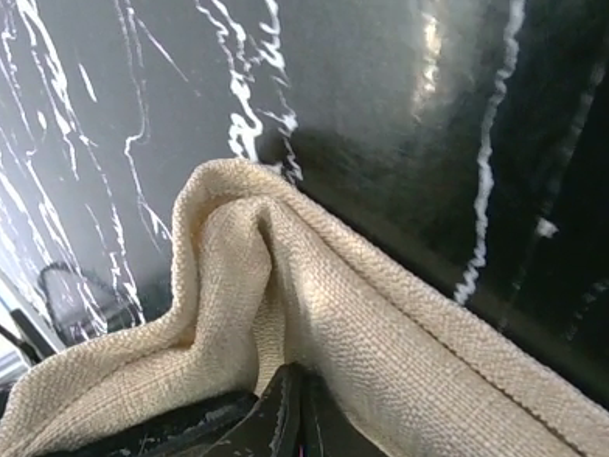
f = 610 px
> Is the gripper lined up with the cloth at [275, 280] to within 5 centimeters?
Yes
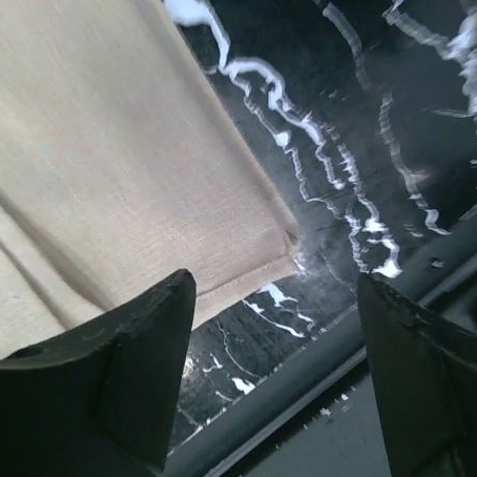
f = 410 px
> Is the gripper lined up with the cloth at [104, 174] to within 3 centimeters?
No
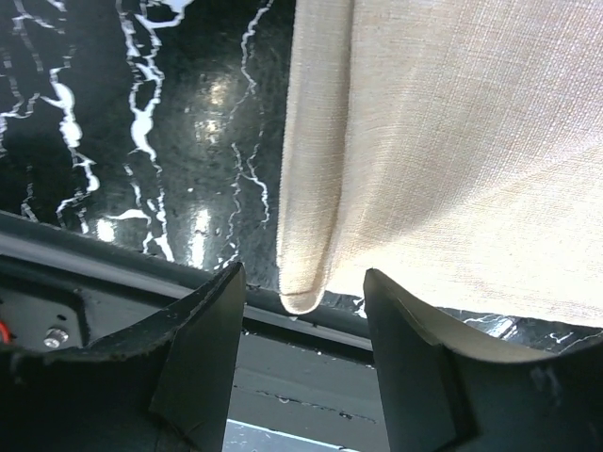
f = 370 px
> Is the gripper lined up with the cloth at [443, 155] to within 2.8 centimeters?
No
